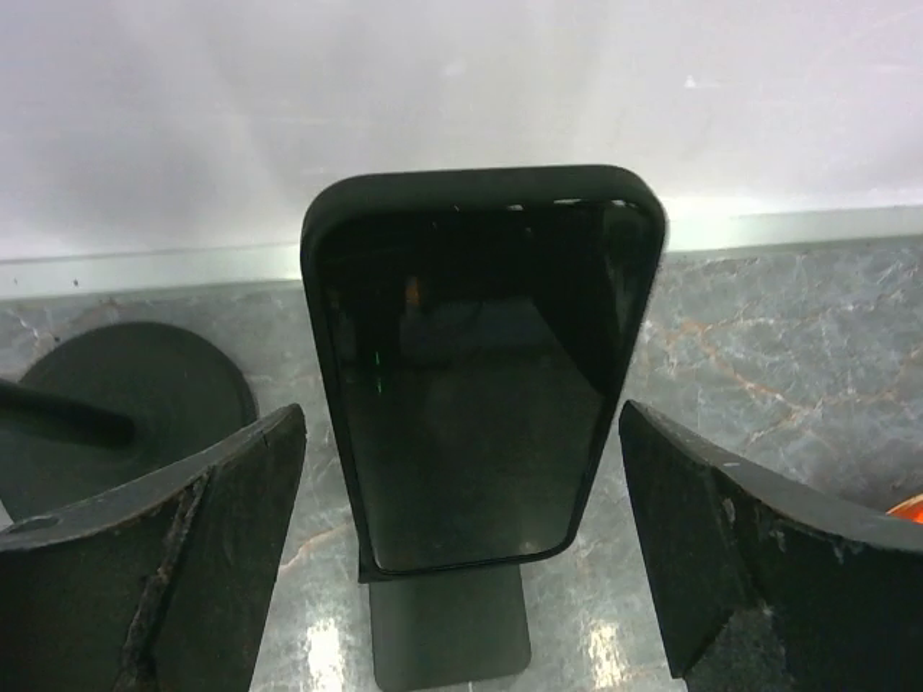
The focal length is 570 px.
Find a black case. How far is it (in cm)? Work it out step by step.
Location: (482, 388)
Endpoints: (325, 383), (632, 347)
Apparent size = √((632 − 325)² + (383 − 347)²) = 309 px
Physical size ≈ 6.9 cm
Distance = focal length × physical size ÷ apparent size = 570 × 6.9 ÷ 309 = 12.7 cm
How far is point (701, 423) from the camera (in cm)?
30.7
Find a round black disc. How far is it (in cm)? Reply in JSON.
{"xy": [137, 388], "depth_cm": 26.2}
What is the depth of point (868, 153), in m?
0.315
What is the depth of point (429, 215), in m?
0.098
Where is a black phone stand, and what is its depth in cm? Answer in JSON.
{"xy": [447, 633], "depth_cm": 25.6}
